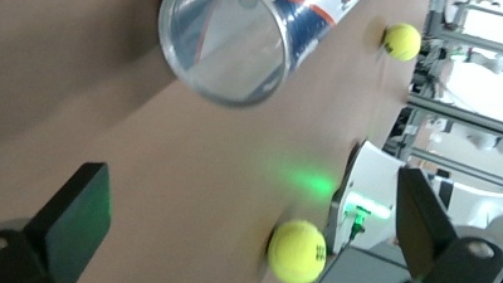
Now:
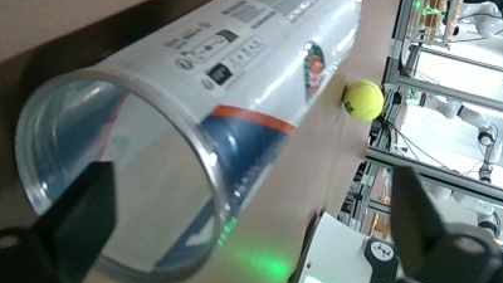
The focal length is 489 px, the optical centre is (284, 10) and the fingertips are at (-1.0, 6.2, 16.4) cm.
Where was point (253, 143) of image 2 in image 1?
[306, 21]
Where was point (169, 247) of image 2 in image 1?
[251, 91]
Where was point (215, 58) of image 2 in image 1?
out of view
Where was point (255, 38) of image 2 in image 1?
out of view
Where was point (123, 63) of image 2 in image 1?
out of view
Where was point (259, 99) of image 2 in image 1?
out of view
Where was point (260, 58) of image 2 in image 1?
out of view
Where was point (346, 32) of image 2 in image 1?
out of view
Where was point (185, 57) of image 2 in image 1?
out of view
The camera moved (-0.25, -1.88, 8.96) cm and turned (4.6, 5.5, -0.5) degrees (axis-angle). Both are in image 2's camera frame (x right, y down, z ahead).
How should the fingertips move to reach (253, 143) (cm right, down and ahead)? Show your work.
Same point in image 1: (306, 21)
Lens distortion: small
With the camera's turn undone = (306, 21) rotated by (-4.6, -5.5, 0.5) degrees = (259, 60)
Shift in y = 60 − 143 = -83 px
Pixels from centre = 60 − 10 = 50 px
Depth = (focal length × move down − pixels from centre × move ahead) ÷ shift = (489 × (-1.88) − 50 × 8.96) ÷ (-83) = (-919.32 − 448) ÷ (-83) = -1367.32 ÷ (-83) = 16.5 cm
Right of the camera = (x − centre x) × depth ÷ focal length = (253 − 284) × 16.5 ÷ 489 = -1.0 cm
Down from the camera = (y − centre y) × depth ÷ focal length = (143 − 10) × 16.5 ÷ 489 = 4.5 cm
From the fingertips = (right, down, depth) − fingertips = (-1.0, 4.5, 16.5) − (-1.0, 6.2, 16.4) = (0.0, -1.7, 0.1) cm
Is that point where the fingertips would close? maybe
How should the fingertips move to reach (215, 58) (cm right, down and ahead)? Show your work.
Same point in image 1: out of view, so can't triangulate
Depth ≈ 16.9 cm
Right of the camera = (x − centre x) × depth ÷ focal length = (215 − 284) × 16.9 ÷ 489 = -2.4 cm
Down from the camera = (y − centre y) × depth ÷ focal length = (58 − 10) × 16.9 ÷ 489 = 1.7 cm
From the fingertips = (right, down, depth) − fingertips = (-2.4, 1.7, 16.9) − (-1.0, 6.2, 16.4) = (-1.4, -4.5, 0.5) cm
Is that point where the fingertips would close? no
